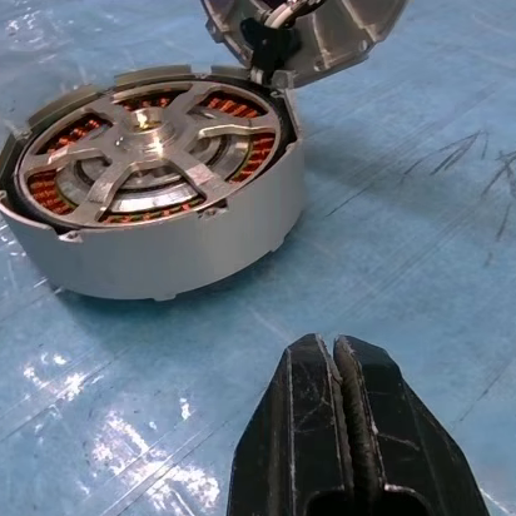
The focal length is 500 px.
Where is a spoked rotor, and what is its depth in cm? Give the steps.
Pixel: (145, 149)
Opposite edges: (15, 178), (281, 128)
Size in pixels = sqrt((281 - 15)^2 + (178 - 128)^2) = 271 px
Physical size: about 8.1 cm
Depth = focal length * physical size / size in pixels = 500 * 8.1 / 271 = 14.9 cm
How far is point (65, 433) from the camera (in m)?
0.124
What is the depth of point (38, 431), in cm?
12.5
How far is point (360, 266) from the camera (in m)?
0.152
